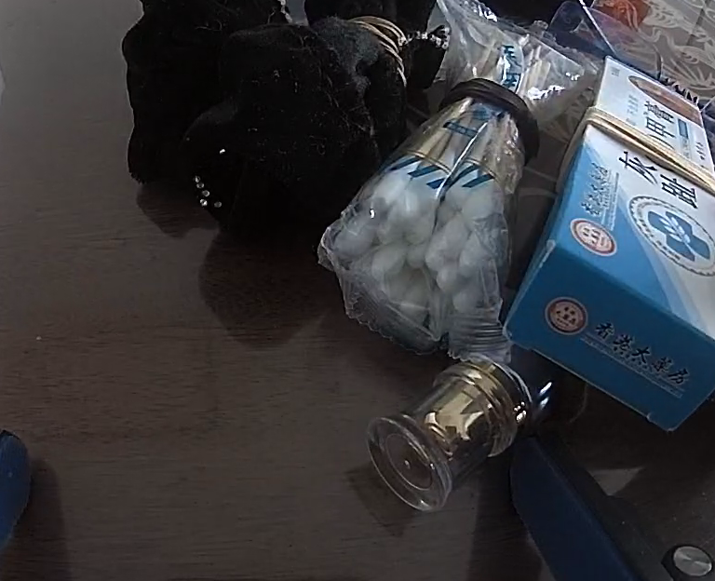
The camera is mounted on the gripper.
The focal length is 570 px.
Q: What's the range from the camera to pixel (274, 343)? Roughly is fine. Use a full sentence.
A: The depth of pixel (274, 343) is 0.13 metres.
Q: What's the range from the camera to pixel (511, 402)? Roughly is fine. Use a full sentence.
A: The depth of pixel (511, 402) is 0.11 metres.
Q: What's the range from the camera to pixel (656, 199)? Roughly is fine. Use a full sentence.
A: The depth of pixel (656, 199) is 0.11 metres.
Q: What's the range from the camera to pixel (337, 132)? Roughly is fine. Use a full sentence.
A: The depth of pixel (337, 132) is 0.12 metres.
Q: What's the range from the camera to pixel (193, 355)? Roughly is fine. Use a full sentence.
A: The depth of pixel (193, 355) is 0.13 metres.
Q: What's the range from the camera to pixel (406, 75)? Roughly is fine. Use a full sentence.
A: The depth of pixel (406, 75) is 0.15 metres.
